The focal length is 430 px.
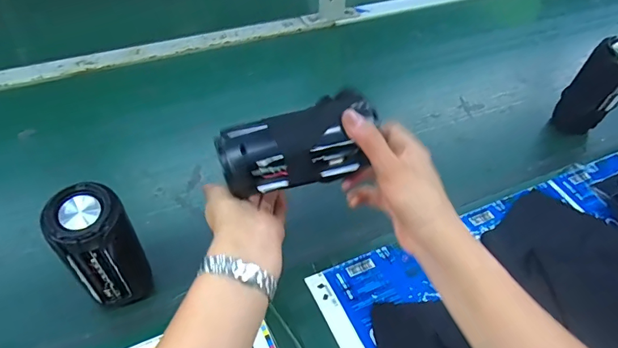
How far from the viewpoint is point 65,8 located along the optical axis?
3.375 feet

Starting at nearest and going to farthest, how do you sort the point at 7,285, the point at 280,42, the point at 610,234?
the point at 7,285
the point at 610,234
the point at 280,42

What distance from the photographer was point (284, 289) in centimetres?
46.2

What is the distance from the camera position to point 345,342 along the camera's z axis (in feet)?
1.40

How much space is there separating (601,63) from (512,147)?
6.23 inches

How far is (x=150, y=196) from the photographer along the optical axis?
55.3 centimetres

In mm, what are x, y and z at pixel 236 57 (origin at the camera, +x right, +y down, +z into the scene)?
(-132, -213, 790)

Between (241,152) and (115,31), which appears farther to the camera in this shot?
(115,31)

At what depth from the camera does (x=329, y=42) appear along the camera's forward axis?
0.86 metres

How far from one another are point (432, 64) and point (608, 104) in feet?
0.92

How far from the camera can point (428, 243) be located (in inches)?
13.72

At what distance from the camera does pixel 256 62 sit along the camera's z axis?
31.58 inches

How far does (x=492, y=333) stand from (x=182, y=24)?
42.74 inches

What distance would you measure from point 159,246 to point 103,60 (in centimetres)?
39.6

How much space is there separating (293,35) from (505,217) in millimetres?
518

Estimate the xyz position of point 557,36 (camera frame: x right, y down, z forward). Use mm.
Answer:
(521, -288, 904)

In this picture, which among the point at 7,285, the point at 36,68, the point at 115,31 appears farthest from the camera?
the point at 115,31

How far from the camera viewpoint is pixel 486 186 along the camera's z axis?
0.59 meters

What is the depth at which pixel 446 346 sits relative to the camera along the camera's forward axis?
424mm

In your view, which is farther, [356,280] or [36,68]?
[36,68]

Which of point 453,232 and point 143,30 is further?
point 143,30

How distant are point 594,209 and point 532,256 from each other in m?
0.17

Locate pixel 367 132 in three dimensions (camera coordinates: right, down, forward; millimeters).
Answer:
(49, -35, 359)
